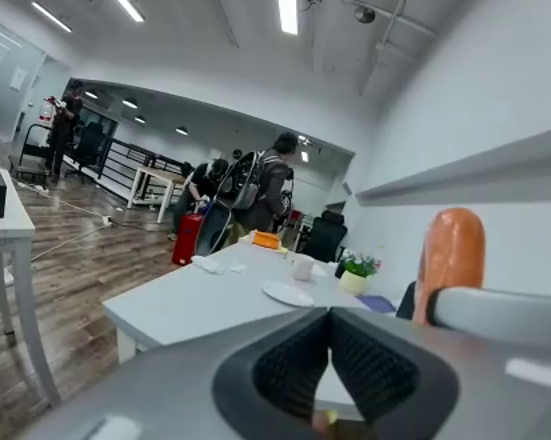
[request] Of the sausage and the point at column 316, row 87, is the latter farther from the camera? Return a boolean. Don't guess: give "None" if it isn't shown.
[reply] true
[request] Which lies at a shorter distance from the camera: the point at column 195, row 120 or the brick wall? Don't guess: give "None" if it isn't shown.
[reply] None
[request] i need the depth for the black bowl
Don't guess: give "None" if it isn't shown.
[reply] None
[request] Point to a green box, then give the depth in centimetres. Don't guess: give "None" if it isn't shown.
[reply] None
